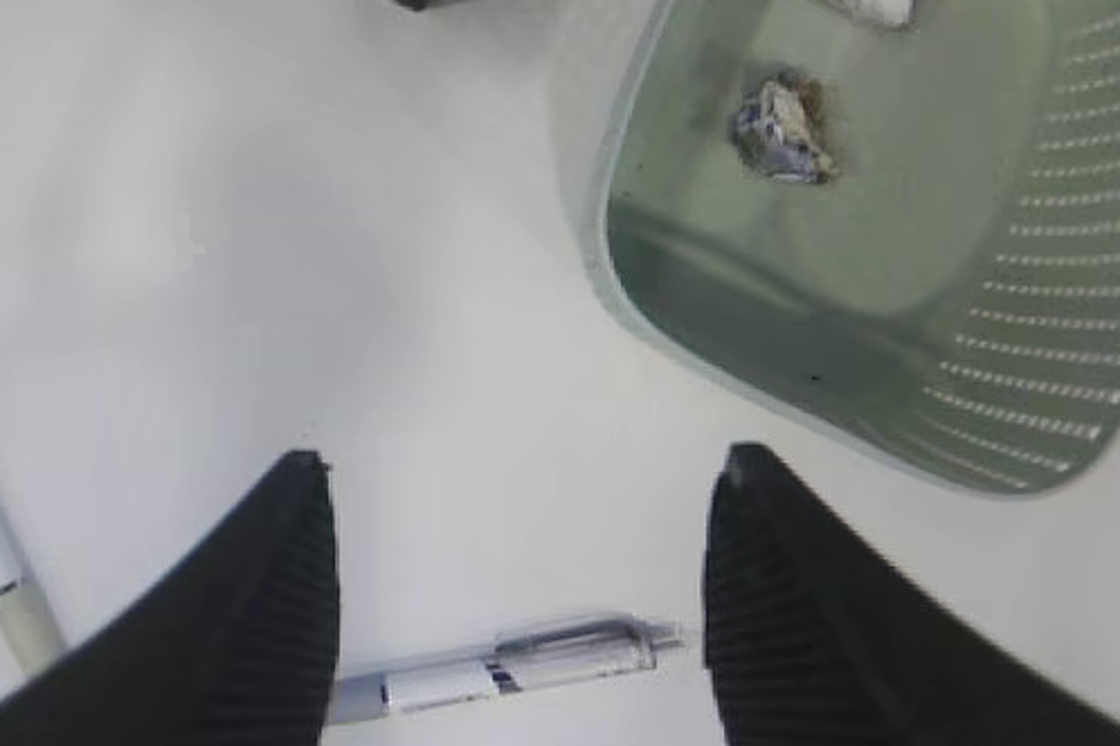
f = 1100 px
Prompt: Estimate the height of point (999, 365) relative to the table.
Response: Point (999, 365) is 3.5 centimetres above the table.

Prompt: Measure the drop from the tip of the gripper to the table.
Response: The fingertips are 23.5 centimetres off the table.

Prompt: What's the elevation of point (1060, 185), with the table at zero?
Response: Relative to the table, the height of point (1060, 185) is 2.4 centimetres.

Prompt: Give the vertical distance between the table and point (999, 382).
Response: Point (999, 382) is 4.0 centimetres above the table.

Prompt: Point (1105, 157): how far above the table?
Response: Measured up from the table, point (1105, 157) is at 3.9 centimetres.

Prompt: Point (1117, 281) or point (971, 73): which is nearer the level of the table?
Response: Of point (1117, 281) and point (971, 73), point (971, 73) is lower.

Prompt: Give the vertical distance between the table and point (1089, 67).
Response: Measured up from the table, point (1089, 67) is at 1.9 centimetres.

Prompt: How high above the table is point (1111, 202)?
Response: Measured up from the table, point (1111, 202) is at 4.8 centimetres.

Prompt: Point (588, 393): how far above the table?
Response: Point (588, 393) is 0.0 centimetres above the table.

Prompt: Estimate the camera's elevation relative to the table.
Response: The lens's height over the table is 35.8 centimetres.

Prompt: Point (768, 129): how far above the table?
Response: Relative to the table, the height of point (768, 129) is 1.9 centimetres.

